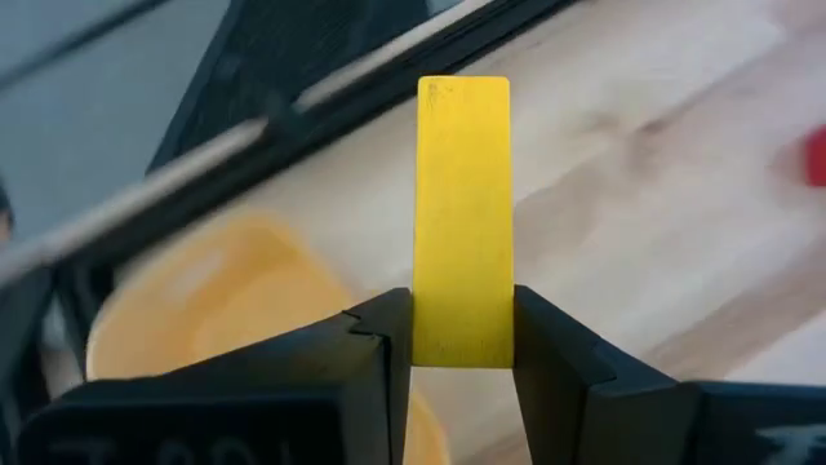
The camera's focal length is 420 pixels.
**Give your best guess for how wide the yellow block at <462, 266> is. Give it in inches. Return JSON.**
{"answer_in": 0.9}

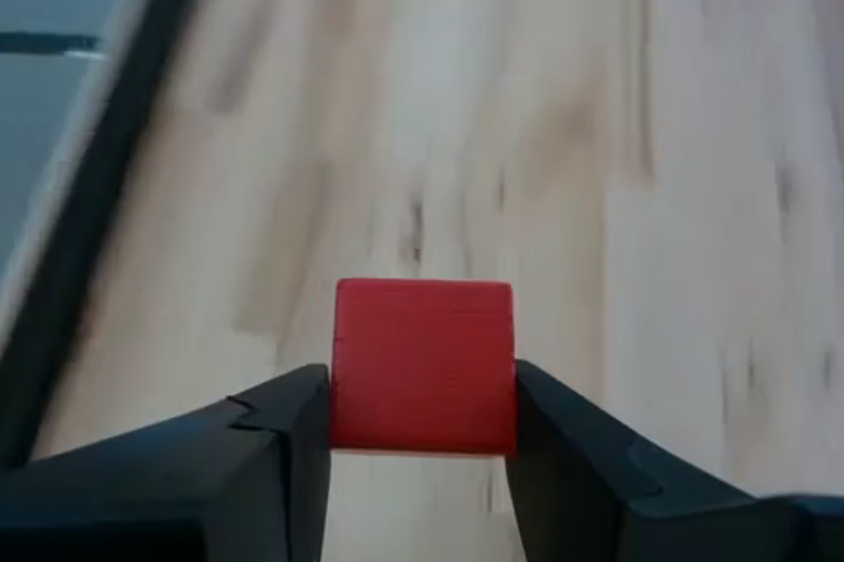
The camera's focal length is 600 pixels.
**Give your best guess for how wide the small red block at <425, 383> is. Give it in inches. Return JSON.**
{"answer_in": 1.2}

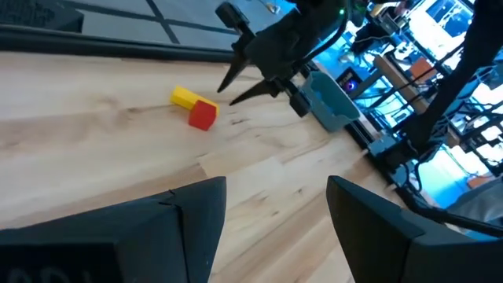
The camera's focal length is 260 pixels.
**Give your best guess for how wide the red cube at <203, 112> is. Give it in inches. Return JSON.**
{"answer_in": 1.4}

